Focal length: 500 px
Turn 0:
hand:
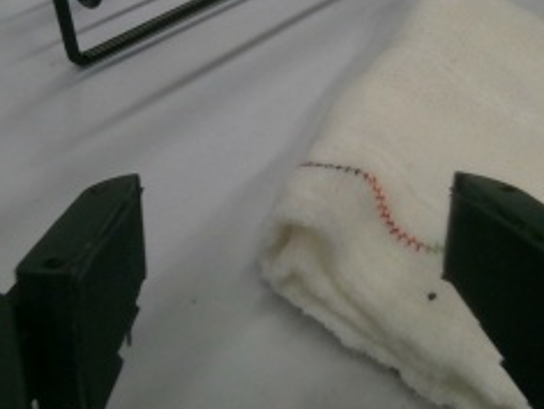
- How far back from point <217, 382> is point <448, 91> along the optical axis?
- 36 millimetres
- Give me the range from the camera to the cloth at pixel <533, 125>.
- 164 millimetres
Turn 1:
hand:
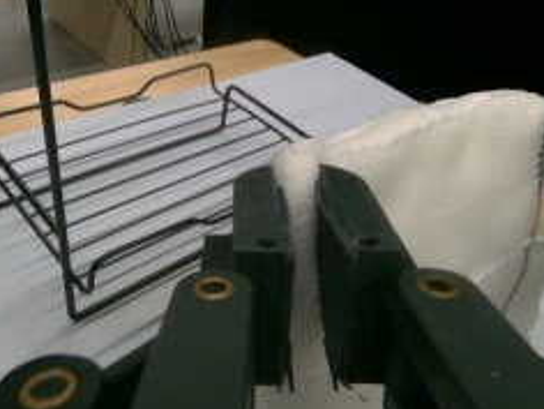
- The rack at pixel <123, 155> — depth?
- 382 millimetres
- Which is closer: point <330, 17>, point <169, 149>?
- point <169, 149>
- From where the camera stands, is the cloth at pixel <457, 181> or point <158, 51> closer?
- the cloth at pixel <457, 181>
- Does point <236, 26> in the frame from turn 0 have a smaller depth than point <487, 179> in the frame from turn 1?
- no
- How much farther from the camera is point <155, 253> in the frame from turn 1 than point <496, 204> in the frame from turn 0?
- 226 millimetres
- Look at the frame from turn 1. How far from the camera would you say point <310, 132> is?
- 461 millimetres
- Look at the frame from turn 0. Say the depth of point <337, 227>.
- 129 millimetres
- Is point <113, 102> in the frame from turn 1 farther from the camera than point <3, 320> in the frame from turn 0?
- yes
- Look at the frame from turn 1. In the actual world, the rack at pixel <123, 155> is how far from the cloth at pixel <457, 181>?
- 297 millimetres
